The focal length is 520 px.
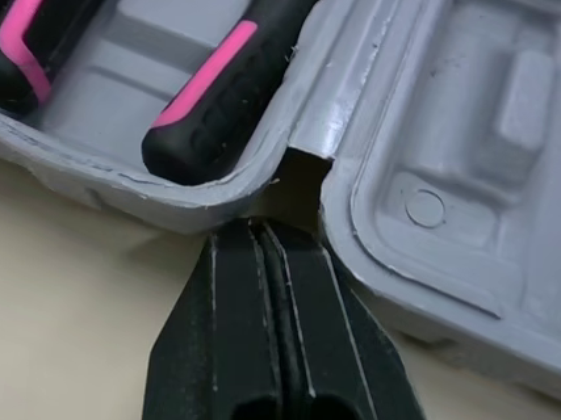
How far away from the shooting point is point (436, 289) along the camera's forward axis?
8.0 cm

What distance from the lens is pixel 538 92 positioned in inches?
4.35

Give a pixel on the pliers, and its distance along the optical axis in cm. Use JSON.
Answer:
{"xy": [213, 89], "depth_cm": 9.1}

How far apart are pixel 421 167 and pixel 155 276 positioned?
54mm

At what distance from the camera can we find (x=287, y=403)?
0.057 meters

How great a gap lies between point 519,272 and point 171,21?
8.3 centimetres

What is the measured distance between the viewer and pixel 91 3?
10.4cm

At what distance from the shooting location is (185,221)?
0.083 meters

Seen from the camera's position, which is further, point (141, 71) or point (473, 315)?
point (141, 71)

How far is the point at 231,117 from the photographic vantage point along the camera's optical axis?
91mm

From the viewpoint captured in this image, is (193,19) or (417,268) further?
(193,19)

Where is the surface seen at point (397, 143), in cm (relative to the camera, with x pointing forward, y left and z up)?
(9.6, -2.1, 1.2)

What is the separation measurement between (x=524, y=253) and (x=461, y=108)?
0.102ft

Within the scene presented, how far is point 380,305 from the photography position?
81 mm

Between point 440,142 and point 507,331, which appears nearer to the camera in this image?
point 507,331

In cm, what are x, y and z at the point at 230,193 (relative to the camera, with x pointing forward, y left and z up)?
(8.0, 0.8, 0.2)

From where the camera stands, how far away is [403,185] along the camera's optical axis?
9.8 centimetres

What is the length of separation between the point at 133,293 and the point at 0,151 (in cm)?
3.3
